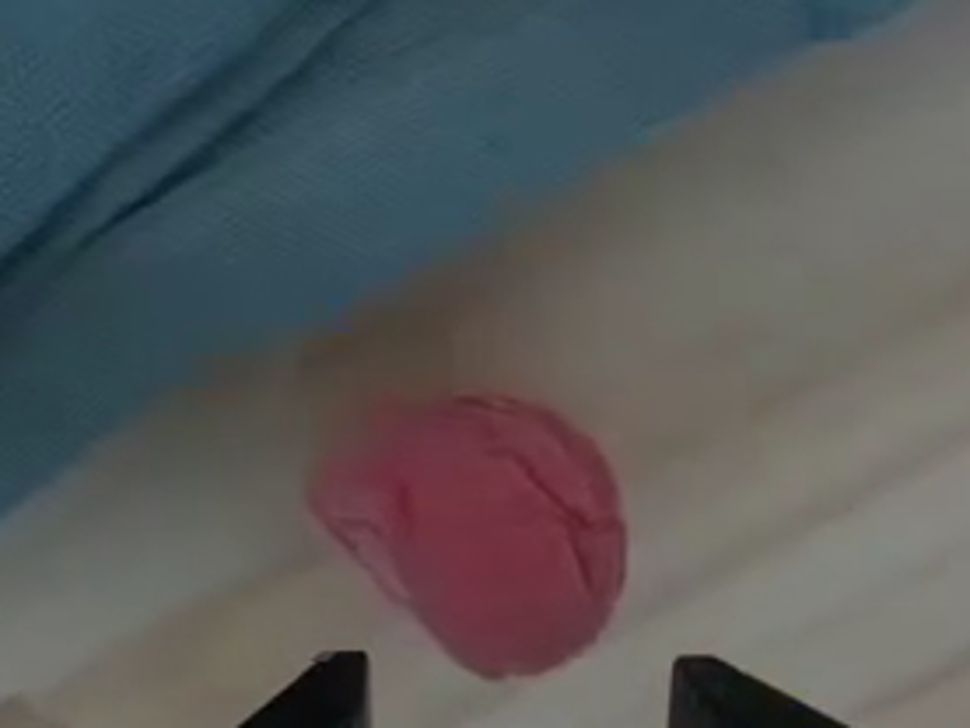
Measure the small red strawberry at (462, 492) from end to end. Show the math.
Real span ≈ 3.1 cm
Edge pixels: (375, 410), (604, 625)
Apparent span = √((604 - 375)² + (625 - 410)²) = 314 px
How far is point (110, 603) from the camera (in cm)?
11.9
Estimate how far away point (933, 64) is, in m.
0.106
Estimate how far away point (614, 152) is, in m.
0.091
